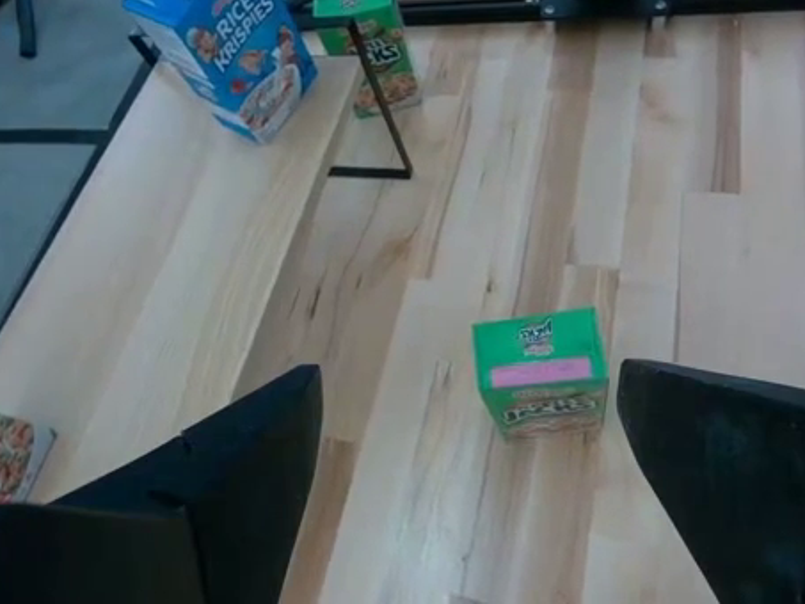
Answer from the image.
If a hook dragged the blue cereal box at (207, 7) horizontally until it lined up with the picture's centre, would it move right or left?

right

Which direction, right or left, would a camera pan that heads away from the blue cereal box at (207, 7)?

right

